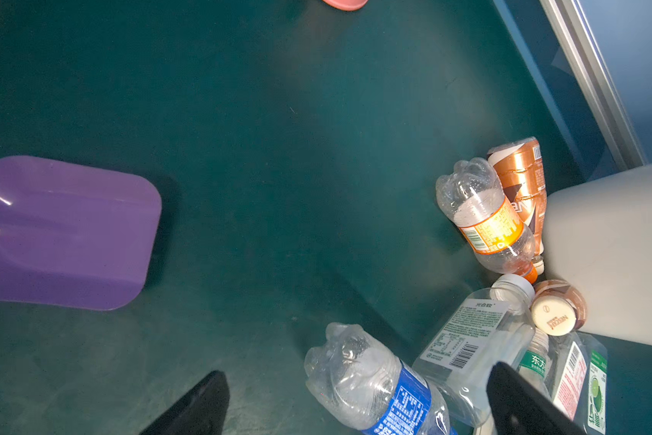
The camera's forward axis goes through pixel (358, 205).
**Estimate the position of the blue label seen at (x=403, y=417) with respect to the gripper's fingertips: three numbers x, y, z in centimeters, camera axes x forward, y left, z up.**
(7.9, -3.4, -6.9)

